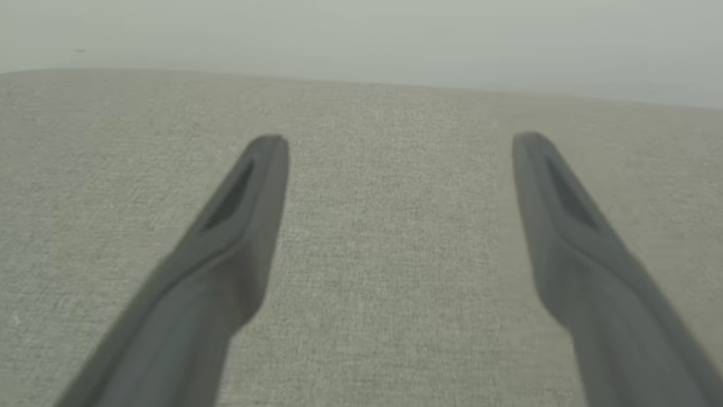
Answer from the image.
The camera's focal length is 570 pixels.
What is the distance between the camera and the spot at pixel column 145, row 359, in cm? About 6.7 centimeters
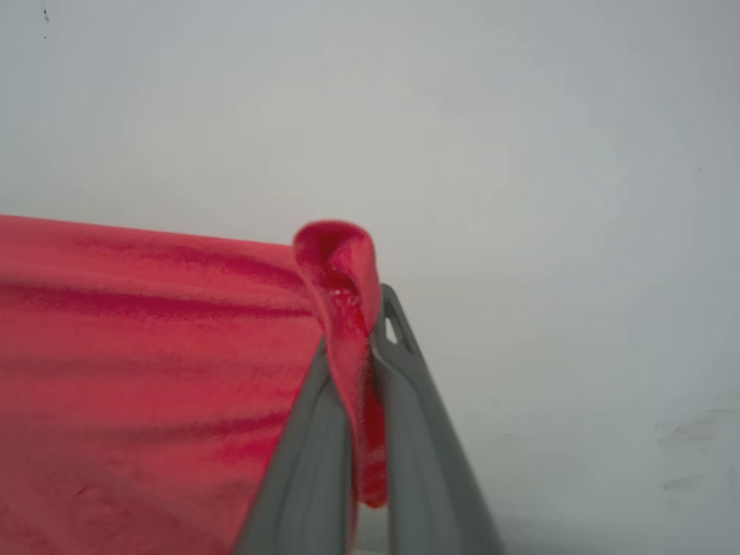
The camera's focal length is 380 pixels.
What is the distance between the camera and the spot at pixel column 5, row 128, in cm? About 35.4 centimeters
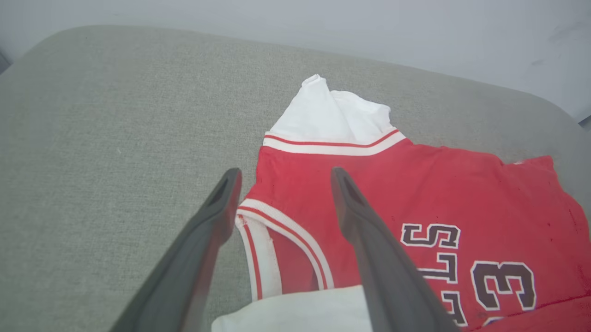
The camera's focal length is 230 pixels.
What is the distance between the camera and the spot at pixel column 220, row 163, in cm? About 22.3 centimeters
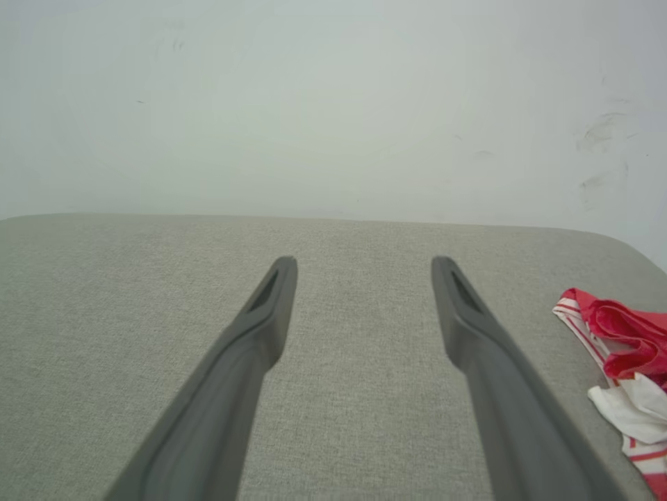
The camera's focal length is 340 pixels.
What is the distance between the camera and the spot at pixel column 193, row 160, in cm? About 70.3 centimeters
